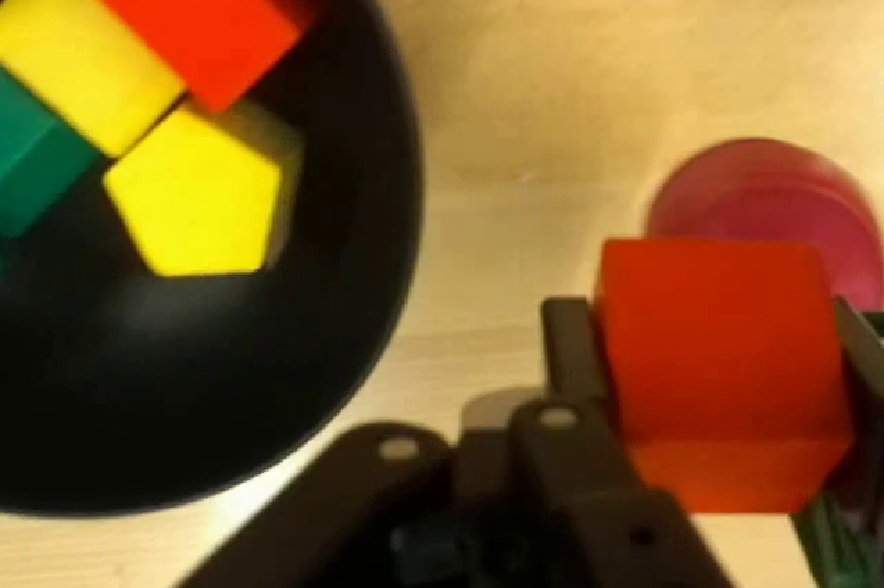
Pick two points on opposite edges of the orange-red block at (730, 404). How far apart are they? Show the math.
Real size ≈ 4.4 cm
Opposite edges: (706, 240), (746, 512)
Size in the image = √((746 - 706)² + (512 - 240)²) = 275 px
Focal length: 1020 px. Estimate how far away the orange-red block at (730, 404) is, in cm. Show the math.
Distance = focal length · real size / size in the image = 1020 · 4.4 / 275 = 16.3 cm
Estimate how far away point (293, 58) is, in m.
0.266
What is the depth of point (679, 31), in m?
0.277
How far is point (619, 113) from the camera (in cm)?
28.5
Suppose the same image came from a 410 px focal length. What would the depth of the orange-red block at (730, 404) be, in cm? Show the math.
Distance = focal length · real size / size in the image = 410 · 4.4 / 275 = 6.6 cm
